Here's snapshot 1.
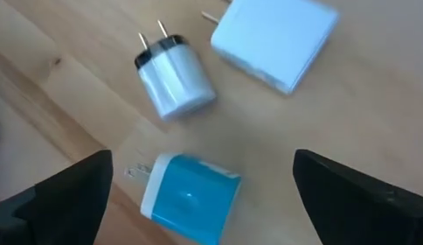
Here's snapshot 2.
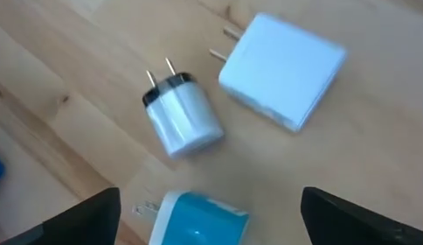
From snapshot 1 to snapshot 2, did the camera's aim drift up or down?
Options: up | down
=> up
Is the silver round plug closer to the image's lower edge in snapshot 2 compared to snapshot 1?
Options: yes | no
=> yes
